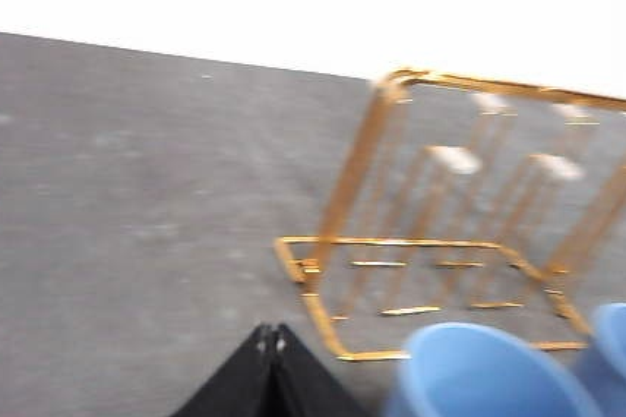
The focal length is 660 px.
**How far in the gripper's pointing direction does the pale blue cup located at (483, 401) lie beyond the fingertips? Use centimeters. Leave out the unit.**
15.3

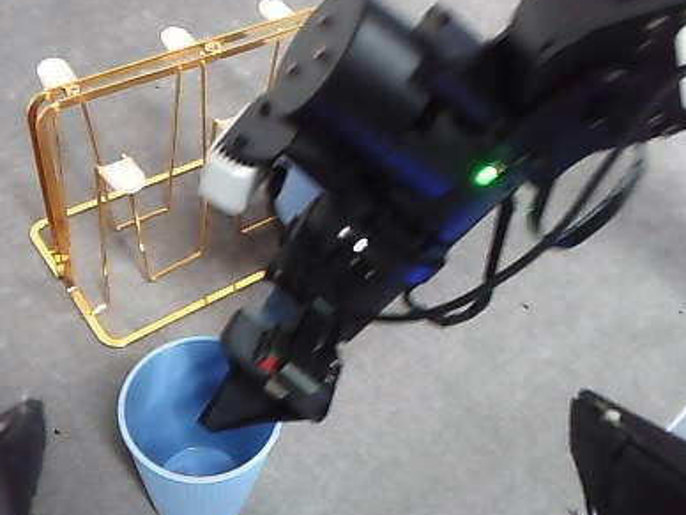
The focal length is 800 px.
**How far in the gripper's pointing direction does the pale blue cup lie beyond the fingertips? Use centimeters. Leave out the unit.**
21.4

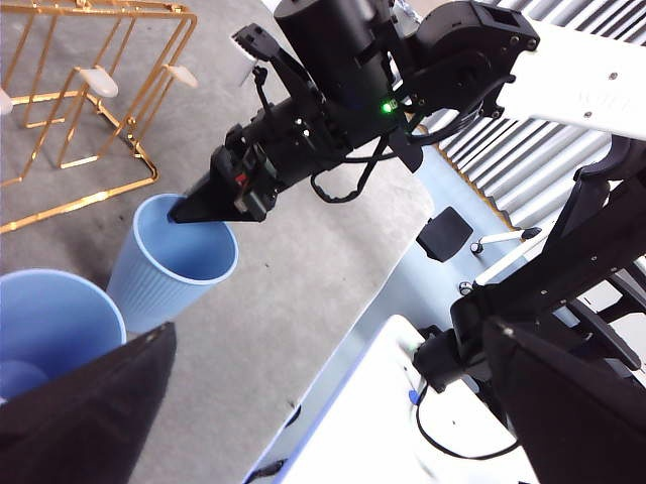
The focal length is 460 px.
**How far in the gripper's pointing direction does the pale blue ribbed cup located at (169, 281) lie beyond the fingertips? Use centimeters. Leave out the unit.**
18.9

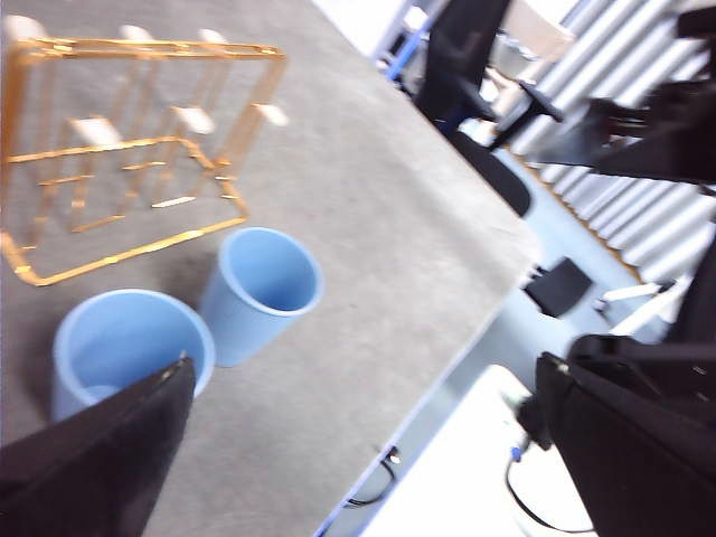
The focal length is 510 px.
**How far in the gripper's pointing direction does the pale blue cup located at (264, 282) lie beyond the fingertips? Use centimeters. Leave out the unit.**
29.7

